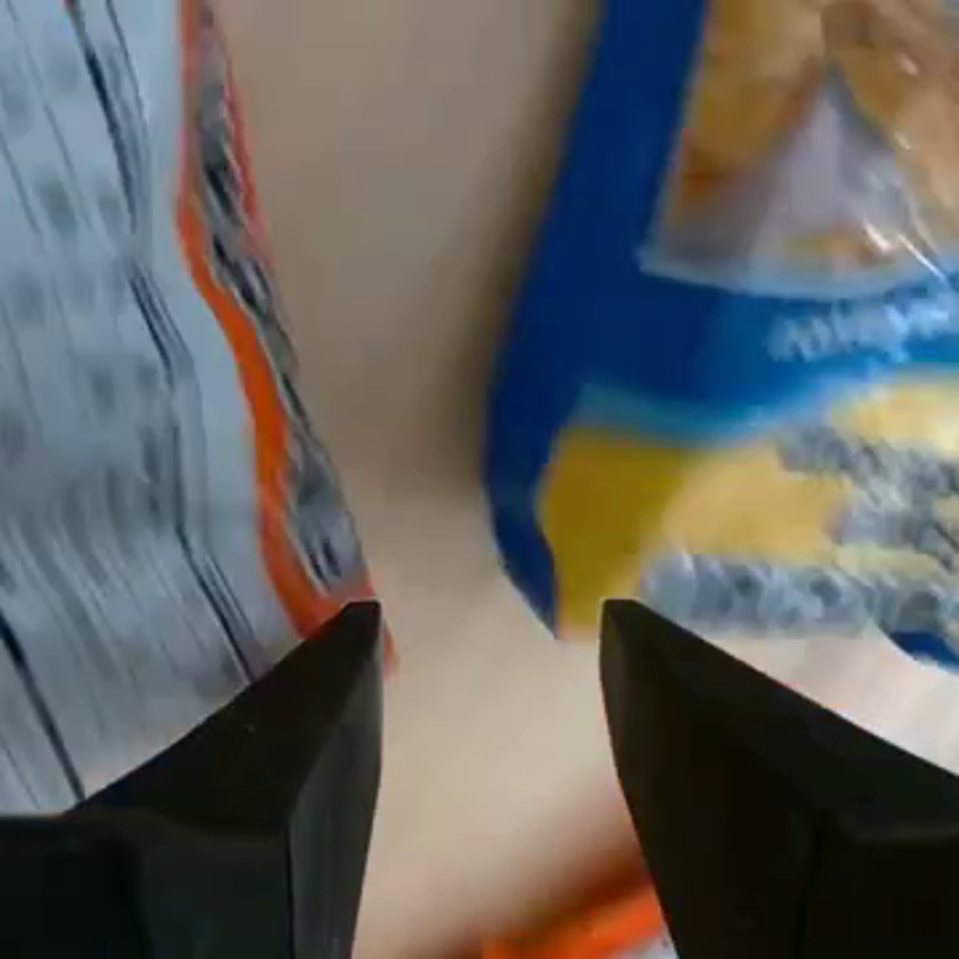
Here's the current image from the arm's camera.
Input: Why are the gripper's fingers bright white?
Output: The gripper's fingers are not white; they are black.
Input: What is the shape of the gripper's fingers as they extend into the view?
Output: They are angular wedges that taper towards their tips.
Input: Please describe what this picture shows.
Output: A blurry close-up shows two dark gripper fingers above a pale beige surface, with a silvery, orange-edged package on the left, a blue and yellow packet on the right, and part of an orange item at the bottom.
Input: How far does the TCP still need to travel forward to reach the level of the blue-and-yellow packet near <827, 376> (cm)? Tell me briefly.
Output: 1.3 cm or so.
